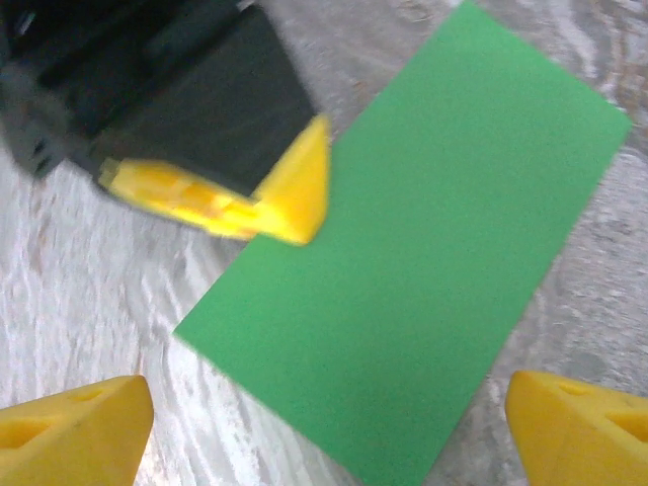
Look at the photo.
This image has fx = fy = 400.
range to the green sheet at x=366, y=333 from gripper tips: 4.3 centimetres
